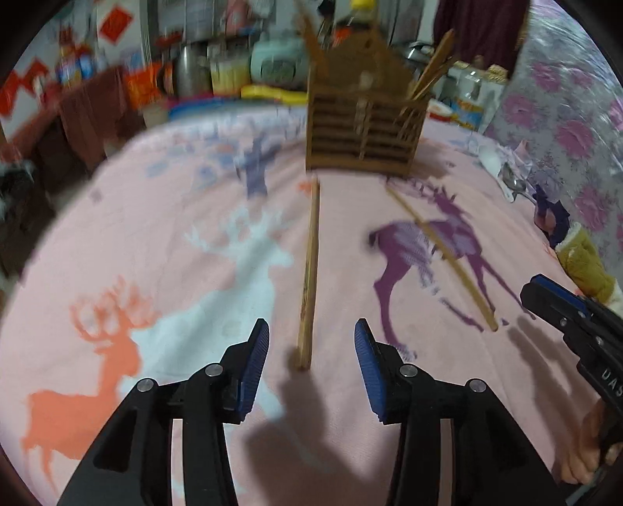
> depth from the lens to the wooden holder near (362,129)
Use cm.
24.9 centimetres
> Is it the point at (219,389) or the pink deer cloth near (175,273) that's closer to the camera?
the point at (219,389)
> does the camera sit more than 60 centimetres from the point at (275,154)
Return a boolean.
false
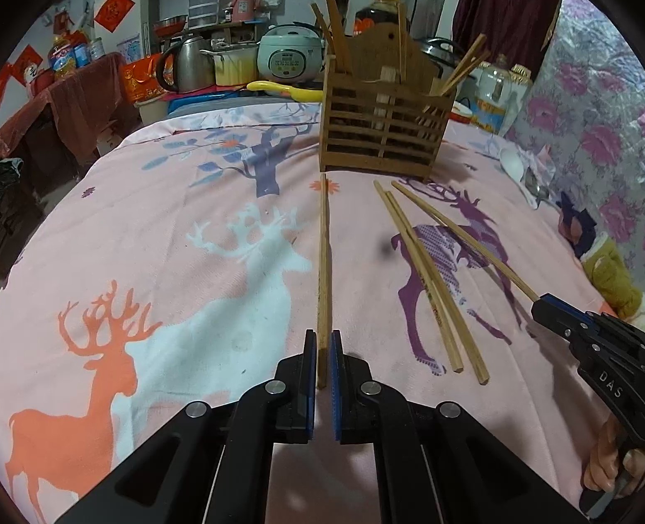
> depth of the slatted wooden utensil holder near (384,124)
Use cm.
24.8 centimetres
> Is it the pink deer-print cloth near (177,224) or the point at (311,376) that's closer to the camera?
the point at (311,376)
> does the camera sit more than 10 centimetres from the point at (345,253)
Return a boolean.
true
